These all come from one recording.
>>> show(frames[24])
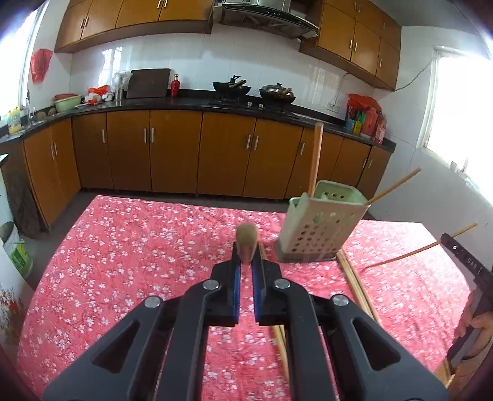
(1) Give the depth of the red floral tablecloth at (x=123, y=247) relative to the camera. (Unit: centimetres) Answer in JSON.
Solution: {"answer_cm": 28.3}
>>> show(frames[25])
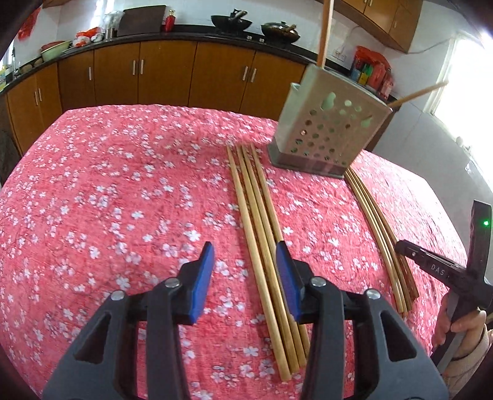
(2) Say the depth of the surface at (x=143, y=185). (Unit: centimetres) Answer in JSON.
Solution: {"answer_cm": 17.8}
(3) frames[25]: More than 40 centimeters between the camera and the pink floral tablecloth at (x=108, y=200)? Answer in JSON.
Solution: {"answer": false}
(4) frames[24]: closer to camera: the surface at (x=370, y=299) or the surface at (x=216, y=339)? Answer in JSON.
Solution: {"answer": "surface at (x=216, y=339)"}
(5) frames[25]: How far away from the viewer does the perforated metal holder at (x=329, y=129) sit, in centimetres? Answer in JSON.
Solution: {"answer_cm": 21.0}
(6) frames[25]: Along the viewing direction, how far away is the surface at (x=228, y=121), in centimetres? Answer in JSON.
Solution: {"answer_cm": 30.7}
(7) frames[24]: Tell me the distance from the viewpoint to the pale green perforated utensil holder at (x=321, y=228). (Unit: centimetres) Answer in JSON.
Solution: {"answer_cm": 29.4}
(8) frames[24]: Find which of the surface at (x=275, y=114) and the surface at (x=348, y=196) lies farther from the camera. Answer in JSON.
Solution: {"answer": "surface at (x=275, y=114)"}
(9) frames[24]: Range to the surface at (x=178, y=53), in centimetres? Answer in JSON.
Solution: {"answer_cm": 130.3}
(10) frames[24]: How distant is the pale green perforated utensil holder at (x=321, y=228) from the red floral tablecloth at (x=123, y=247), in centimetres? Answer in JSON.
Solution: {"answer_cm": 34.6}
